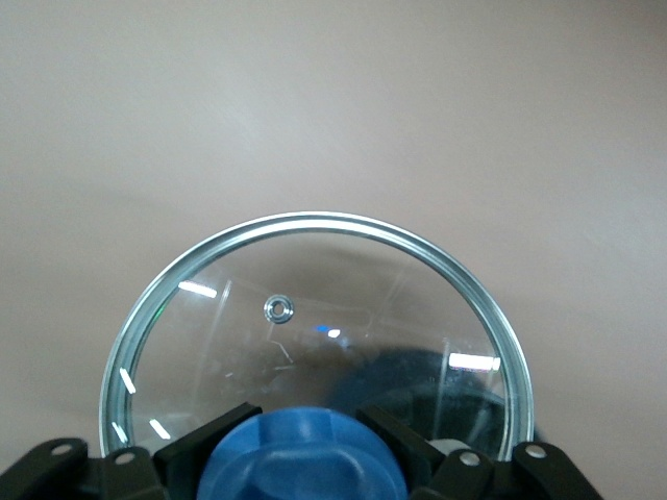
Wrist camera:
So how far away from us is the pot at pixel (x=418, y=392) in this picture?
About 266 millimeters.

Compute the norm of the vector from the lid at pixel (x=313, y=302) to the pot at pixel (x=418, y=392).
About 92 millimeters.

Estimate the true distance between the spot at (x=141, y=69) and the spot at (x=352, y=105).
About 154 millimeters.

